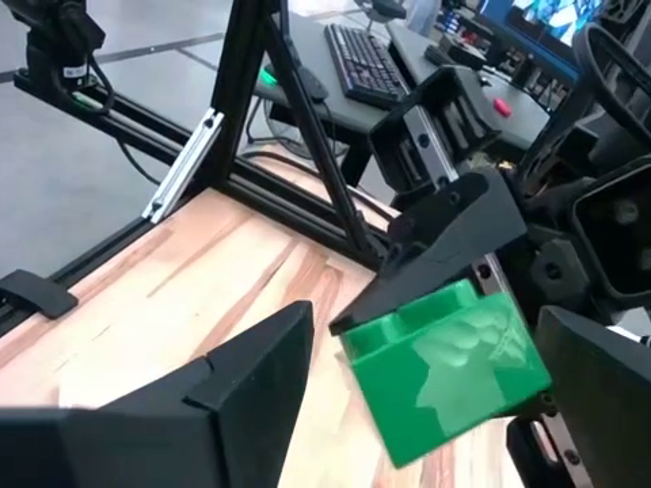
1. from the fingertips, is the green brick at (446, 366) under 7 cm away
Yep
